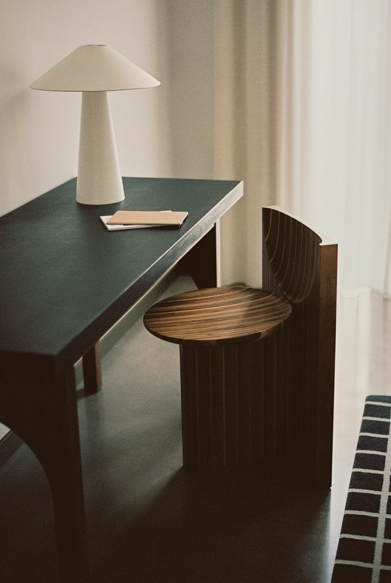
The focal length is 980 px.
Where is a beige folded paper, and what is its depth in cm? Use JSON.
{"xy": [147, 217], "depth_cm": 272.3}
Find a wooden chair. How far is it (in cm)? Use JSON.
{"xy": [260, 358], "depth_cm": 281.0}
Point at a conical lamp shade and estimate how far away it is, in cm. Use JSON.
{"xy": [93, 72], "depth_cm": 273.8}
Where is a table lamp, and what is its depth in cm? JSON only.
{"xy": [96, 114], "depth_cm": 282.8}
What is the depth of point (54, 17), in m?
3.13
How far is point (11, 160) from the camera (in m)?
2.94
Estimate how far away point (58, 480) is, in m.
2.11
